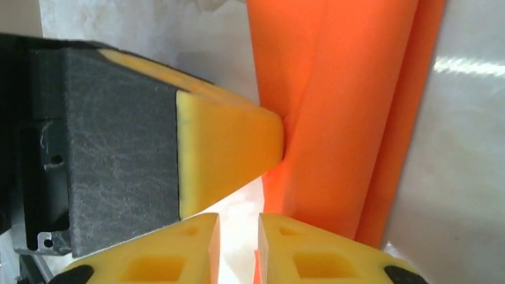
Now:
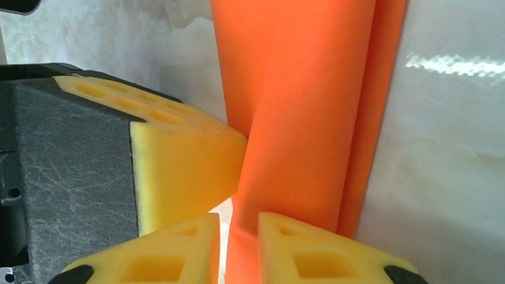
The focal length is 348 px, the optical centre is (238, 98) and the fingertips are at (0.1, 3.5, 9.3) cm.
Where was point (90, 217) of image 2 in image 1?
[132, 183]
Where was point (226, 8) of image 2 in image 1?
out of view
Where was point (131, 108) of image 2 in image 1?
[173, 81]
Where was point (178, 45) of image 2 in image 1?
[207, 28]
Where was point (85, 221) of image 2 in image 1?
[127, 188]
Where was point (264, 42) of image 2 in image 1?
[301, 22]
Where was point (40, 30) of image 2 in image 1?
[56, 16]
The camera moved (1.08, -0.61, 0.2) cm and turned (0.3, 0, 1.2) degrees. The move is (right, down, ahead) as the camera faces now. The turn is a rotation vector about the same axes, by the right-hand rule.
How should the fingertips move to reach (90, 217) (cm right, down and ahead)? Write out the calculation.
In image 1: (132, 183)
Lens distortion: small
Corrected for the turn = (132, 183) rotated by (-0.3, 0, -1.2) degrees = (134, 187)
Parallax in x = 134 - 90 = 44 px
Pixels from centre = 134 - 238 = -104 px
Depth = (focal length · move right - pixels from centre · move ahead) / parallax = (348 · 1.08 - (-104) · 0.2) / 44 = (375.84 - (-20.8)) / 44 = 396.64 / 44 = 9.0 cm
Right of the camera = (x - centre x) · depth / focal length = (90 - 238) · 9.0 / 348 = -3.8 cm
Down from the camera = (y - centre y) · depth / focal length = (217 - 98) · 9.0 / 348 = 3.1 cm
Offset = (right, down, depth) - fingertips = (-3.8, 3.1, 9.0) - (0.1, 3.5, 9.3) = (-3.9, -0.4, -0.3) cm
Between the fingers? maybe
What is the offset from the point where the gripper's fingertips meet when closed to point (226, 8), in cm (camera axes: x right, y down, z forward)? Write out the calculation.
In image 1: out of view, so can't triangulate
Estimated depth ≈ 11.1 cm
Right of the camera = (x - centre x) · depth / focal length = (226 - 238) · 11.1 / 348 = -0.4 cm
Down from the camera = (y - centre y) · depth / focal length = (8 - 98) · 11.1 / 348 = -2.9 cm
Offset = (right, down, depth) - fingertips = (-0.4, -2.9, 11.1) - (0.1, 3.5, 9.3) = (-0.5, -6.4, 1.8) cm
Between the fingers? no
